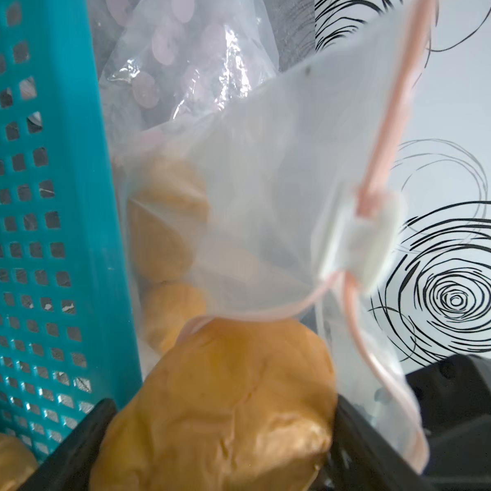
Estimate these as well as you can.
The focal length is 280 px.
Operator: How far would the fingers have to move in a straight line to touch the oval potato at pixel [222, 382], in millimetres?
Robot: 27 mm.
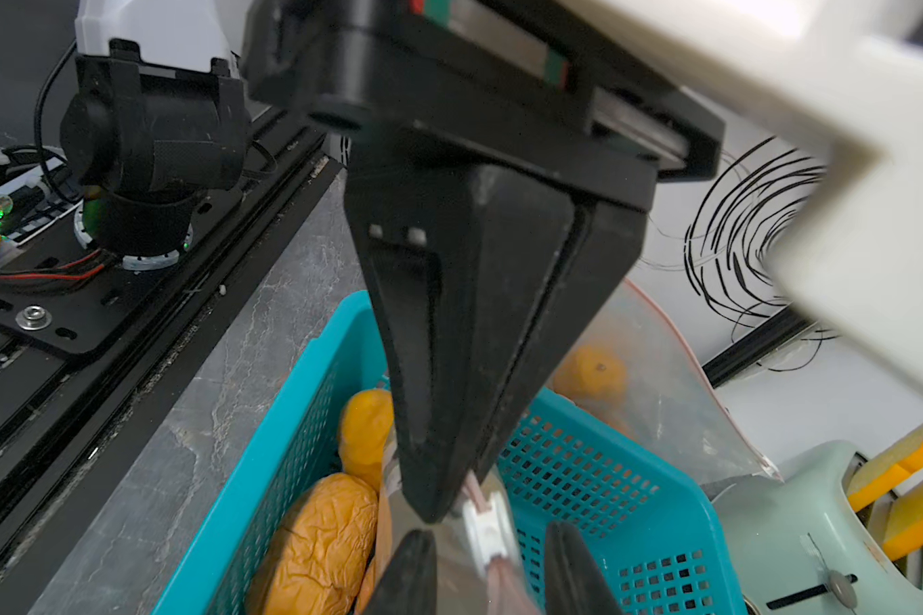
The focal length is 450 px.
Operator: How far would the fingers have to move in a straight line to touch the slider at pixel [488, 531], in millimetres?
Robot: 8 mm.
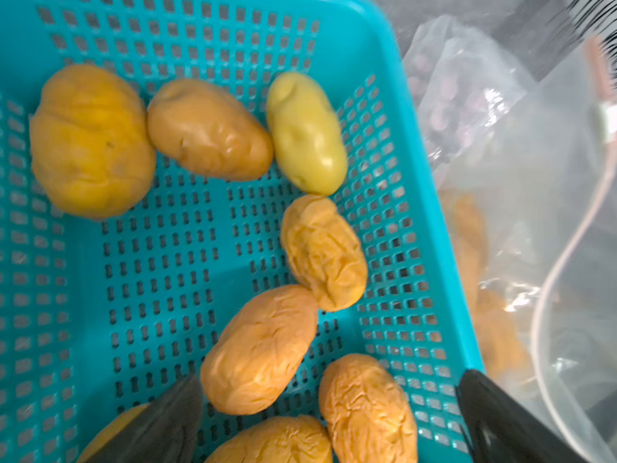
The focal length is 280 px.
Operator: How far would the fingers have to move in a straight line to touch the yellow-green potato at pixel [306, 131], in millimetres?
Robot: 168 mm.
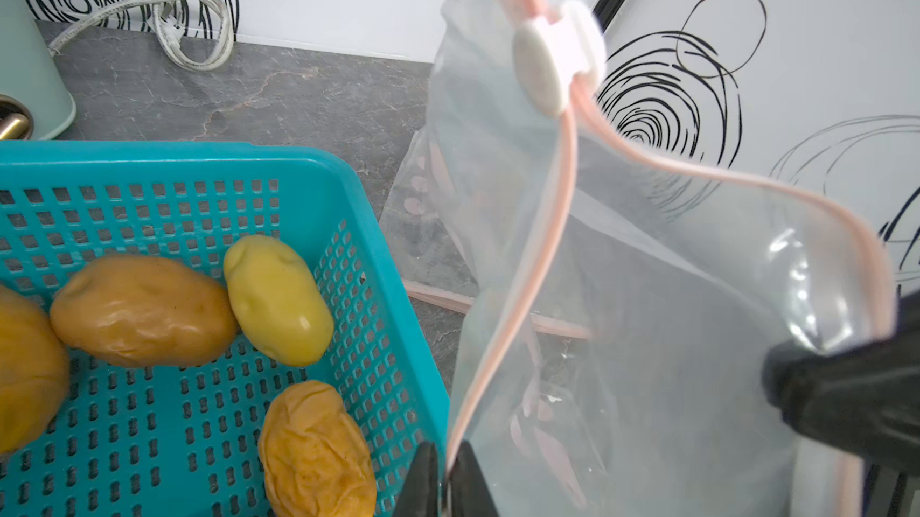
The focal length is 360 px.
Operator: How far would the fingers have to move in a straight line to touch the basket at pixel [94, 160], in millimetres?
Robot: 230 mm.
